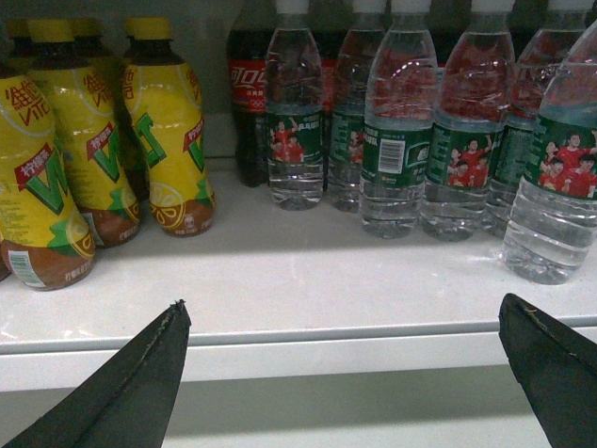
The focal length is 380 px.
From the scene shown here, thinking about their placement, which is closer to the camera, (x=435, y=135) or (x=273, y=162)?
(x=435, y=135)

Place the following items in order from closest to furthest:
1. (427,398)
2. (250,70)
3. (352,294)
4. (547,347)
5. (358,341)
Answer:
1. (547,347)
2. (358,341)
3. (352,294)
4. (250,70)
5. (427,398)

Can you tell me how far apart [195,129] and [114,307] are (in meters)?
0.175

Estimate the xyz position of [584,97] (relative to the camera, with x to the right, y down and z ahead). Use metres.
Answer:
(0.195, -0.087, 0.255)

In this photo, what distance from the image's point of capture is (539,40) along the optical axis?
1.042 ft

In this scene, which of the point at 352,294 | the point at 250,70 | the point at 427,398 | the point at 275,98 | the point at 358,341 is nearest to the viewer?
the point at 358,341

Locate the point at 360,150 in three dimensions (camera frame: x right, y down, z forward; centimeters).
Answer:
(6.6, -7.9, 40.8)

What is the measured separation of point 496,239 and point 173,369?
0.384m

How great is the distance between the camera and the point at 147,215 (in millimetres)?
442

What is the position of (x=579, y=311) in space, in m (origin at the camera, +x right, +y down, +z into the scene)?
(0.226, 0.070, 0.296)

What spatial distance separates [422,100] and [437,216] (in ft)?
0.387

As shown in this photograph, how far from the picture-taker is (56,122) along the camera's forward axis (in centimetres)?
32.0

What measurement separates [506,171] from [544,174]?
0.242ft

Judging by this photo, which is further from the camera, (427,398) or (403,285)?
(427,398)

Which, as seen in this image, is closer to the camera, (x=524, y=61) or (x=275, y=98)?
(x=524, y=61)

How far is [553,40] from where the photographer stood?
12.23 inches

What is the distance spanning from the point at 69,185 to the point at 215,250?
143mm

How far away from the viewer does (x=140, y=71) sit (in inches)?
12.92

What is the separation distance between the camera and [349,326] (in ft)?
0.952

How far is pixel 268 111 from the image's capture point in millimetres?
413

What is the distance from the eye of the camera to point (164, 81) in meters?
0.332

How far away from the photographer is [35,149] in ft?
0.931

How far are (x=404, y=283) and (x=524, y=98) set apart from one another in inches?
7.72
